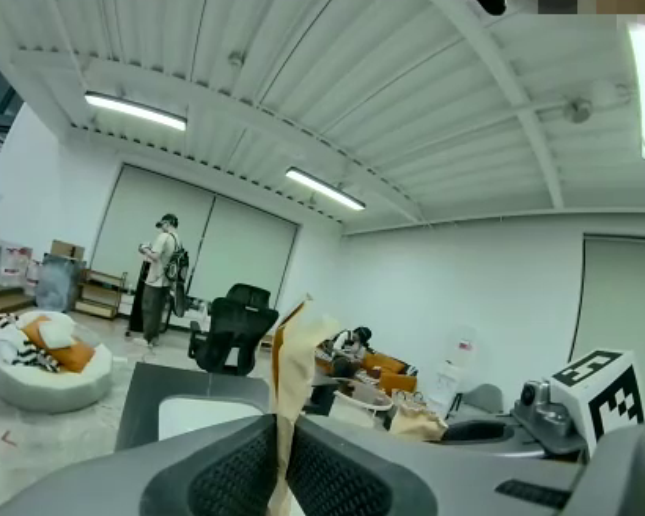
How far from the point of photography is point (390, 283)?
14.047 ft

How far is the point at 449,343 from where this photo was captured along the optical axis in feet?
10.036

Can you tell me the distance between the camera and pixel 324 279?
5558 millimetres

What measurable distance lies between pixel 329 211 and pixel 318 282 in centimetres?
160.7

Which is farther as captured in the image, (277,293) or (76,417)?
(277,293)

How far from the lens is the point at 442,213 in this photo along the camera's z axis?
11.879ft

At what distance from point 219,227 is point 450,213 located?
13.149 ft

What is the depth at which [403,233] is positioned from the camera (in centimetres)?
445.7

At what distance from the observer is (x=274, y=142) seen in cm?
324.9

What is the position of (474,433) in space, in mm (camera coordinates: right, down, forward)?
(145, 148, 165)

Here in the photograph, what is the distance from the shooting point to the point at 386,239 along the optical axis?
475.1 centimetres

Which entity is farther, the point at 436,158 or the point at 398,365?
the point at 398,365

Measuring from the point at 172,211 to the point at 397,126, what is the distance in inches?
153.86

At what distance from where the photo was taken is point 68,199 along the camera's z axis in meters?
2.813

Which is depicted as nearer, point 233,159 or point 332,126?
point 332,126

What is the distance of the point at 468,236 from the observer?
134.21 inches

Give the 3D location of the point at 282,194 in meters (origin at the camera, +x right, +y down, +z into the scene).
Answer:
(-0.817, -1.362, 5.007)

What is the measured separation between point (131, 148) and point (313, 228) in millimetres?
4029

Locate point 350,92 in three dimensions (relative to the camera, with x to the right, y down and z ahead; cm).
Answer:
(30.2, -158.9, 215.1)

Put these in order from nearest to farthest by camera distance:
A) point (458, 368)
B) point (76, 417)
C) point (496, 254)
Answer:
point (76, 417)
point (458, 368)
point (496, 254)

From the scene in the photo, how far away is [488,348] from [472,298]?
703 millimetres

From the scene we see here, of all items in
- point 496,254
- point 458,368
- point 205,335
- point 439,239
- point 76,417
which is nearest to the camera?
point 76,417

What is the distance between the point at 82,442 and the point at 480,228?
4.726 metres
